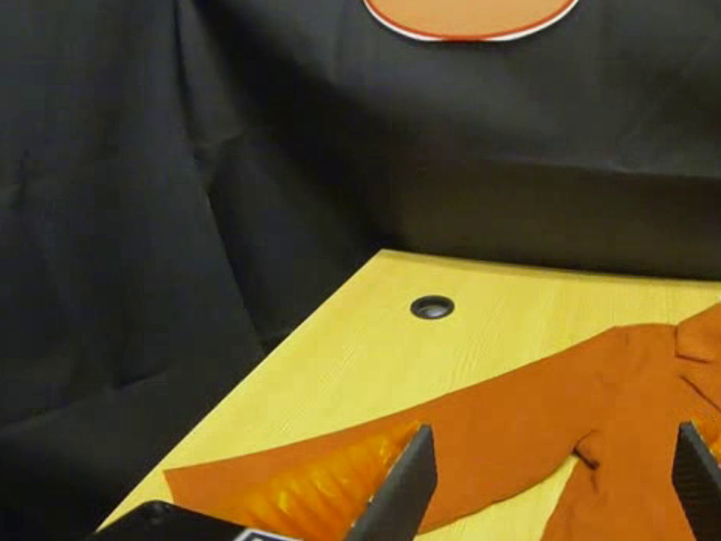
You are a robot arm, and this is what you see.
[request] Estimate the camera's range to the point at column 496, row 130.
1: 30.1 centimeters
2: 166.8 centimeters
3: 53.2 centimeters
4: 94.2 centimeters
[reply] 3
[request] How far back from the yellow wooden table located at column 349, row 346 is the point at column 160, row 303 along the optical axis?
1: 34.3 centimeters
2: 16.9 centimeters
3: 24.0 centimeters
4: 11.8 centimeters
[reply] 2
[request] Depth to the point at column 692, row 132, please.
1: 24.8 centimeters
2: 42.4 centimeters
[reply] 2
